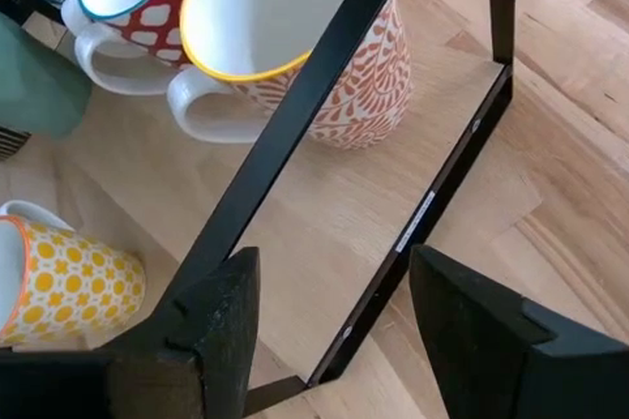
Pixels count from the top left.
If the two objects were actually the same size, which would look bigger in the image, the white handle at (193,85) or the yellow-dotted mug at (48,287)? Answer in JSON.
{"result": "the white handle"}
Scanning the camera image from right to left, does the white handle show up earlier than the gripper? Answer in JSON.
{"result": "no"}
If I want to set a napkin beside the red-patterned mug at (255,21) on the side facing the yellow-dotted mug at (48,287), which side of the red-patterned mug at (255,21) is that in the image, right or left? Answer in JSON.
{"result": "left"}
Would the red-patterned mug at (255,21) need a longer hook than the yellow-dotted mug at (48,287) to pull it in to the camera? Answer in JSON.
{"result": "no"}
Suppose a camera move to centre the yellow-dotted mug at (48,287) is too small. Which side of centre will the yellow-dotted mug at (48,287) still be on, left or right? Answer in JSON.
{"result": "left"}
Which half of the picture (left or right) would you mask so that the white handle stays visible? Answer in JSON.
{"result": "right"}
